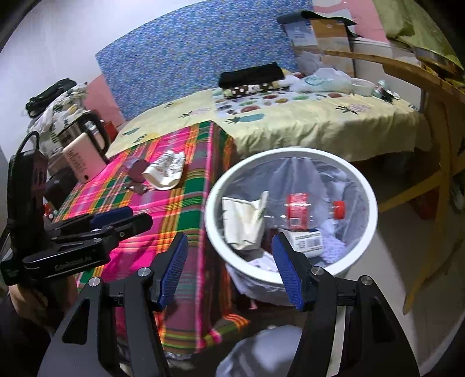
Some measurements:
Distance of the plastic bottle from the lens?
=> About 241 millimeters.
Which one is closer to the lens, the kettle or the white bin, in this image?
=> The white bin.
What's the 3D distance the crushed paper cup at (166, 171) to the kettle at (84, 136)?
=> About 399 millimeters.
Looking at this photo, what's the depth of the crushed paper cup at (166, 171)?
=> About 331 millimeters.
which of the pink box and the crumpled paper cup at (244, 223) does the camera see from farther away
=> The pink box.
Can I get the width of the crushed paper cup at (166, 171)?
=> About 87 millimeters.
